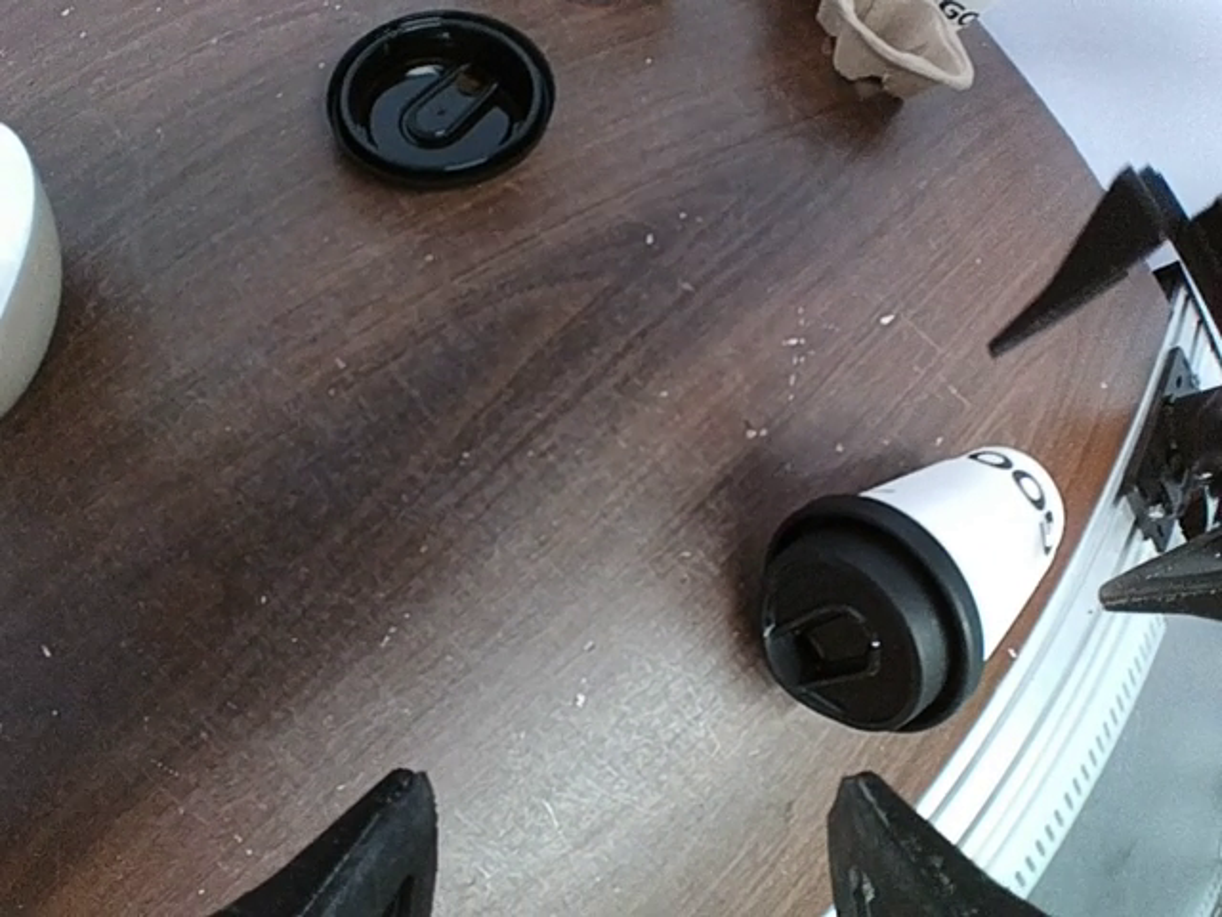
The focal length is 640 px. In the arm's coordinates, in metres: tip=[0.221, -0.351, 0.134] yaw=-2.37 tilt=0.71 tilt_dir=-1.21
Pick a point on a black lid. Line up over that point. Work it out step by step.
Black lid: pixel (440, 100)
Going straight down, the gripper lands at: (517, 707)
Gap right in the picture ≈ -0.050 m
Gap up in the picture ≈ 0.231 m
Picture right, in the arm's axes = (cos(yaw), sin(yaw)) = (cos(-2.37), sin(-2.37)) = (-0.717, -0.697)
Picture up, in the arm's axes = (-sin(yaw), cos(yaw)) = (0.697, -0.717)
Move = gap right · picture right + gap up · picture up = -0.050 · (-0.717, -0.697) + 0.231 · (0.697, -0.717) = (0.197, -0.131) m
New position = tip + move = (0.221, -0.351) + (0.197, -0.131) = (0.418, -0.482) m
Distance to move = √(0.197² + (-0.131)²) = 0.237 m
Lined up before moving (within 0.02 m)? 0.237 ≥ 0.02, so no
